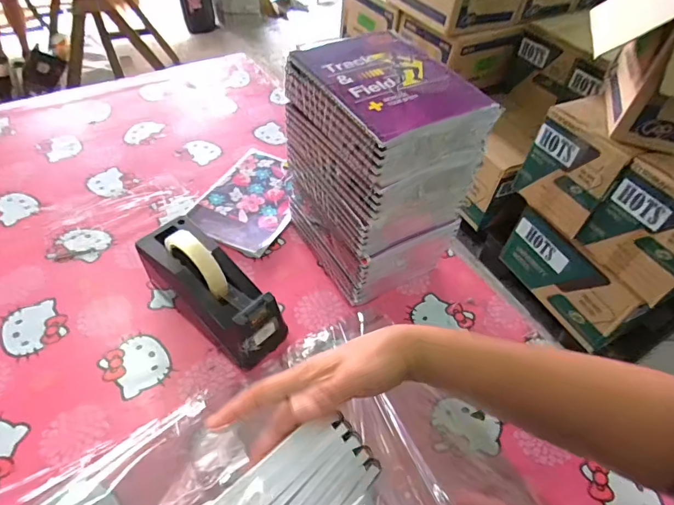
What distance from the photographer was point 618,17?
3.564ft

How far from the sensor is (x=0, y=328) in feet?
1.808

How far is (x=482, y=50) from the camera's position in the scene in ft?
5.475

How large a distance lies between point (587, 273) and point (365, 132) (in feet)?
3.795

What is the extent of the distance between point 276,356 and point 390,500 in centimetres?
21.0

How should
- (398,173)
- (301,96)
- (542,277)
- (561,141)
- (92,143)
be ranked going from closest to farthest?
(398,173) < (301,96) < (92,143) < (561,141) < (542,277)

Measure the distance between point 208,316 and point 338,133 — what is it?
26.7 centimetres

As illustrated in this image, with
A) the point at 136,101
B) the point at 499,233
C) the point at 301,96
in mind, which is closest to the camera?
the point at 301,96

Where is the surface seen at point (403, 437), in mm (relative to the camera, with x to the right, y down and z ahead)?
(75, 210, 483)

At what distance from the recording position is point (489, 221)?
1634 mm

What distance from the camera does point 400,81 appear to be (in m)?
0.456

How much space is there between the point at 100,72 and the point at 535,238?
6.701 ft

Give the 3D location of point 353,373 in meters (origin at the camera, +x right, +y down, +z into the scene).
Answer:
(0.010, 0.078, 0.273)

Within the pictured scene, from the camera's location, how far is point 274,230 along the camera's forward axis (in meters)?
0.675

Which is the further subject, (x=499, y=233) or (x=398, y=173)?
(x=499, y=233)

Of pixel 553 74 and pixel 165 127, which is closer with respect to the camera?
pixel 165 127

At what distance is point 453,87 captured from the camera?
0.447 metres

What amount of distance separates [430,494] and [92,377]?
0.414 metres

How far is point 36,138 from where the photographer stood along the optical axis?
820 millimetres

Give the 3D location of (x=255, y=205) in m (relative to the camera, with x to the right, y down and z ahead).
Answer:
(-0.139, -0.079, 0.719)

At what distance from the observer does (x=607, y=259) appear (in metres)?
1.186

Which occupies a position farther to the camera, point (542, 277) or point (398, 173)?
point (542, 277)

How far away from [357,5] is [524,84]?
822mm
